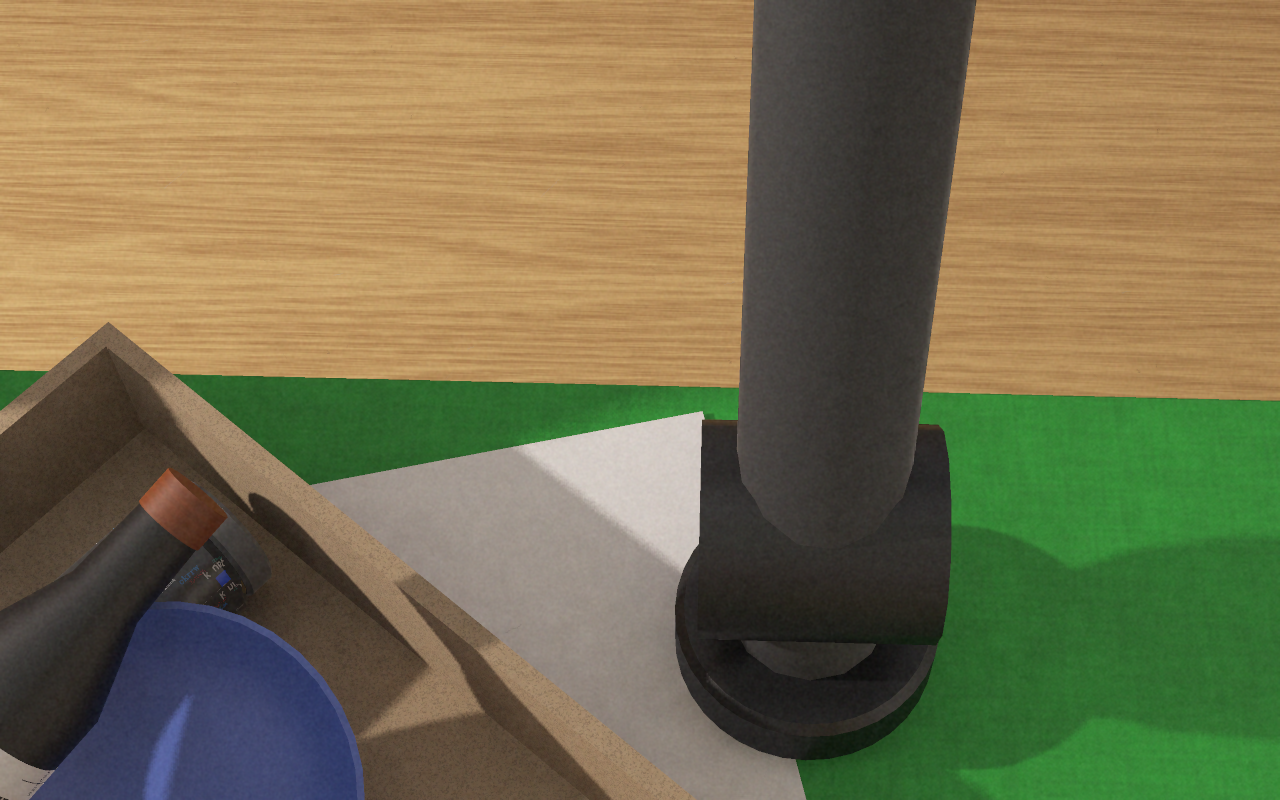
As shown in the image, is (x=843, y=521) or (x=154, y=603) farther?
(x=154, y=603)

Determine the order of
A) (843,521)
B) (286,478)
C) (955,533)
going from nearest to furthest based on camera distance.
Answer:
(843,521) < (286,478) < (955,533)

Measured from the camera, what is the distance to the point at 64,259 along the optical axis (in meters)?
1.74

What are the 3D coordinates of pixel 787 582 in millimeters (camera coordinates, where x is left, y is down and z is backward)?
(-56, 70, -717)

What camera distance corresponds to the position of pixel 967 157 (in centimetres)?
177.9

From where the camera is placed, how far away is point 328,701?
751mm

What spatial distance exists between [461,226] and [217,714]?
101.1 centimetres

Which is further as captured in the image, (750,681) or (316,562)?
(316,562)

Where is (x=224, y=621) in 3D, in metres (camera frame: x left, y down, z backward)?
(0.167, 0.089, -0.753)

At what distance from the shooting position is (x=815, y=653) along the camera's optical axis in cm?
77.5

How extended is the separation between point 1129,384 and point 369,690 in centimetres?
98.7

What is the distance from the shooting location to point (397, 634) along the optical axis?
840mm

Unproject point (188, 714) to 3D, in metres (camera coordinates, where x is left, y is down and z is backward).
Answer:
(0.188, 0.131, -0.780)

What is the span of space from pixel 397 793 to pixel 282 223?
40.49 inches

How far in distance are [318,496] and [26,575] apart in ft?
0.54

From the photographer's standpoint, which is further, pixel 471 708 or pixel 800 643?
pixel 471 708

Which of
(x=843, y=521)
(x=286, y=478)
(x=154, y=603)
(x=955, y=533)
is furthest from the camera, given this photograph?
(x=955, y=533)

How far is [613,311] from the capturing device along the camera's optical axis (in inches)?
66.65

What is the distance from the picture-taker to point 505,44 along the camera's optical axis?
186.7 cm

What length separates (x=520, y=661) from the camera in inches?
29.99

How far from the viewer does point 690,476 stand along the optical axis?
2.928ft

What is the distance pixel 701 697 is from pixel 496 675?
0.10 metres

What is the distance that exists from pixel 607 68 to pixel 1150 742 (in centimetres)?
116.1
